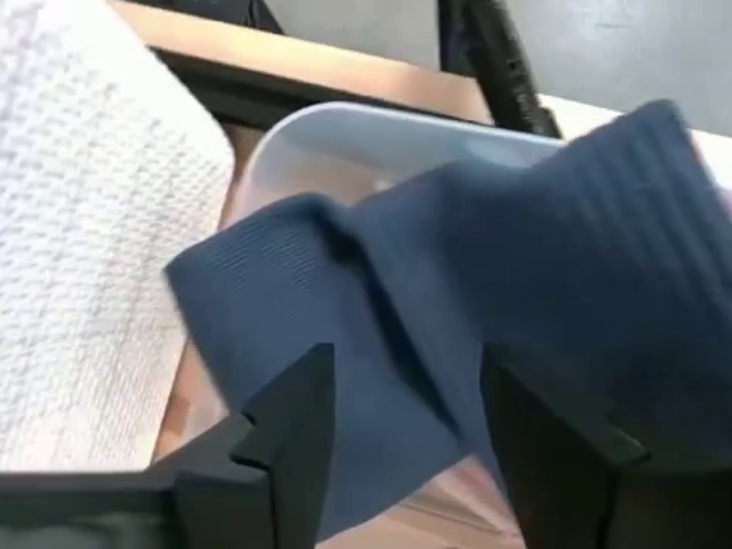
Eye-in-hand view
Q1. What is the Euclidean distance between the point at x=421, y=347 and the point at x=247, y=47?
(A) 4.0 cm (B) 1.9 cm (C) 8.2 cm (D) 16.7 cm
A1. (D)

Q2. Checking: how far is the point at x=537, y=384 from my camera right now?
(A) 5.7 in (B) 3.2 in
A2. (B)

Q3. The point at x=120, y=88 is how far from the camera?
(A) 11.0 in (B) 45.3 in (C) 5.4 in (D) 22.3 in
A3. (C)

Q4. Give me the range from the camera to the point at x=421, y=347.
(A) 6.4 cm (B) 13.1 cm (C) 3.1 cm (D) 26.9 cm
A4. (B)

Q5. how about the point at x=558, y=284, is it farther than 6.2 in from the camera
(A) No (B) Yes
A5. (A)

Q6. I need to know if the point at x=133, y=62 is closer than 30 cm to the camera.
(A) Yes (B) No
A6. (A)

